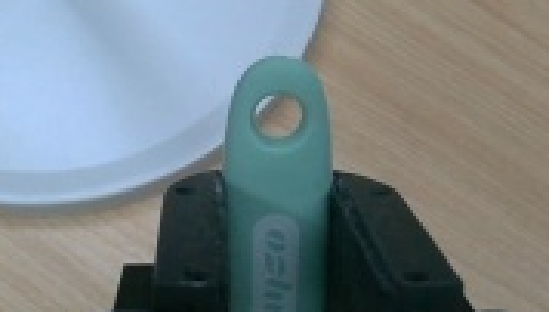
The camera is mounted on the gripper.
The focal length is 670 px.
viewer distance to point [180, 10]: 255 millimetres
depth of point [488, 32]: 270 millimetres
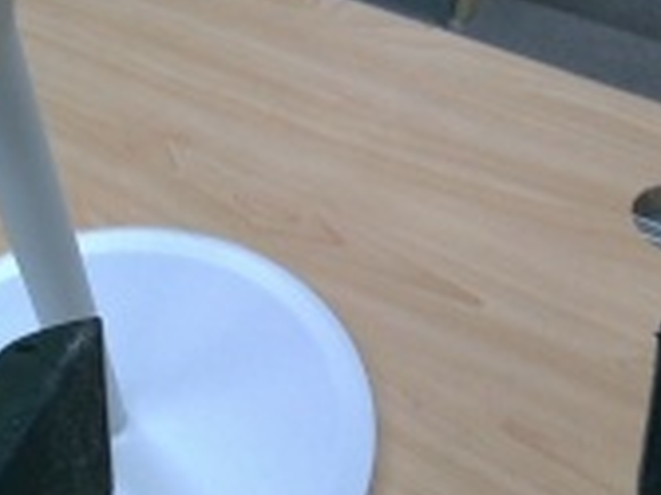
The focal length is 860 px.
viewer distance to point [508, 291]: 393 millimetres
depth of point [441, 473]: 328 millimetres
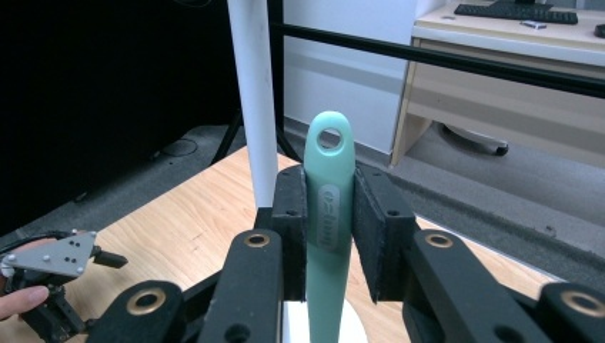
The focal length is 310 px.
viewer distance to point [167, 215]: 578 millimetres
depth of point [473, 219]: 1383 millimetres
